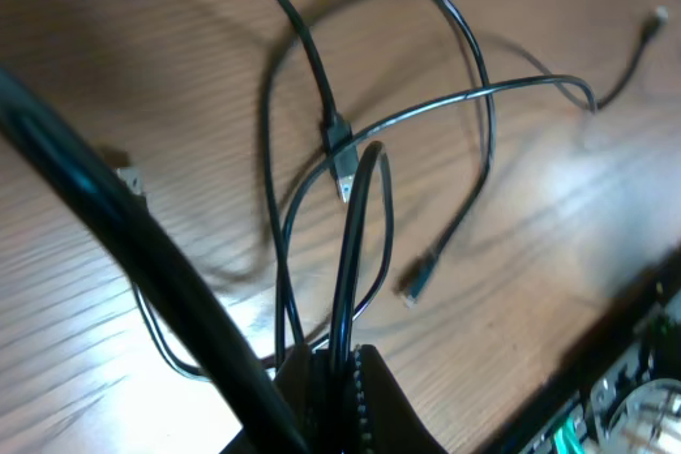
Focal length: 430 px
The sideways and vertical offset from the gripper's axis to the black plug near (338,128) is 1mm right and 18mm up.
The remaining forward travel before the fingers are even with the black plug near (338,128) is 146mm.
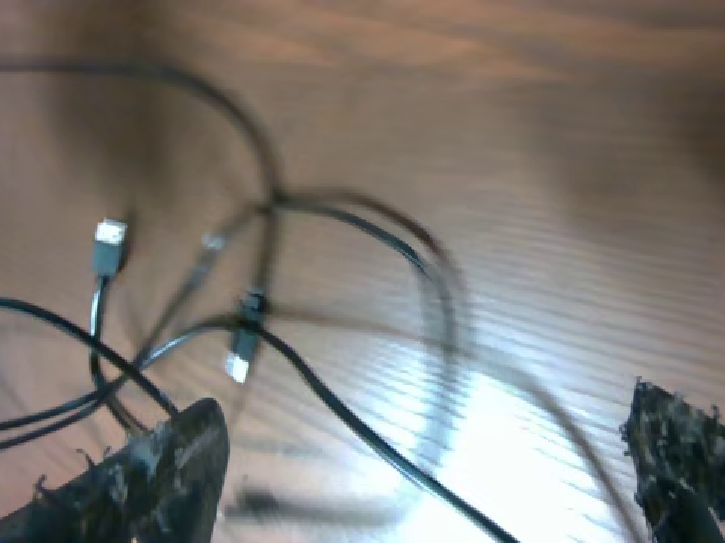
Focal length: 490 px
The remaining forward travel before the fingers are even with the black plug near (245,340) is 134mm.
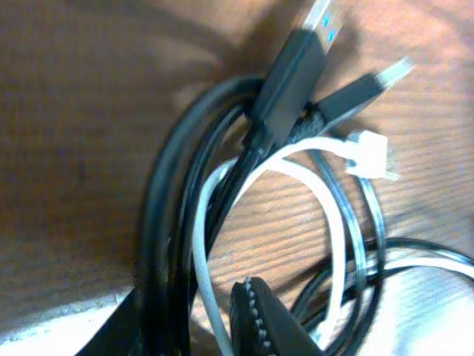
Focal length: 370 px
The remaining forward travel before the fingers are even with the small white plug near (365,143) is 56mm.
